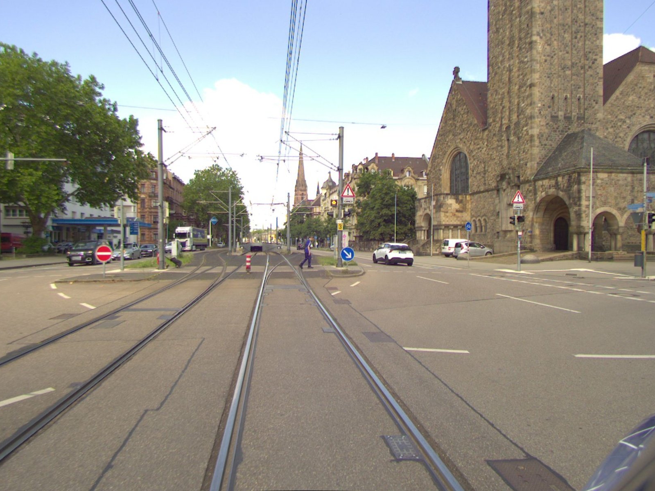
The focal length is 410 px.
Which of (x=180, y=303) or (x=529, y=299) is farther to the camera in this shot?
(x=529, y=299)

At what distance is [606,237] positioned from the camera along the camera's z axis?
131ft

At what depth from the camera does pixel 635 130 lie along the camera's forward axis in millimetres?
40561

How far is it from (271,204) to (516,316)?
5558 cm

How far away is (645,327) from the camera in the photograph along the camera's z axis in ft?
24.7

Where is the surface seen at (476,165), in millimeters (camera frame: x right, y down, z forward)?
(16491, -8512, 46024)

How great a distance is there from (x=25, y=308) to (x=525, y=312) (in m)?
11.1

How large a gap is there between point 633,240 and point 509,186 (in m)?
12.9

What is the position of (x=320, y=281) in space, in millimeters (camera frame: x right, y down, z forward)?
(-261, 1250, 14580)

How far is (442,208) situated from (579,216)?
1586 centimetres

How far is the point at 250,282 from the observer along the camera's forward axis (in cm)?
1407

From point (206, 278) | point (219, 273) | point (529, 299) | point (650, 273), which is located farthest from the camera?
point (650, 273)

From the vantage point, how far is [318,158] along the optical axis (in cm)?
2291

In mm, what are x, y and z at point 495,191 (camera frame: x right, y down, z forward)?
(17149, -5369, 42694)

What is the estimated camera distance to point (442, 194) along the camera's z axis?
46354mm

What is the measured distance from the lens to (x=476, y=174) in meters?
45.9

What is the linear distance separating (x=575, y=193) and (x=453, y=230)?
621 inches

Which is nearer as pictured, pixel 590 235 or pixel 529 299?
pixel 529 299

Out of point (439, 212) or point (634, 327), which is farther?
point (439, 212)

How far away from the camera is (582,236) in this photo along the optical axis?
3181 cm

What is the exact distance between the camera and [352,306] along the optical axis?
931 cm

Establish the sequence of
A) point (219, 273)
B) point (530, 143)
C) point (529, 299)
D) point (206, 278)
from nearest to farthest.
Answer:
point (529, 299)
point (206, 278)
point (219, 273)
point (530, 143)

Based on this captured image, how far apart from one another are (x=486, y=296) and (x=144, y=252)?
129 feet
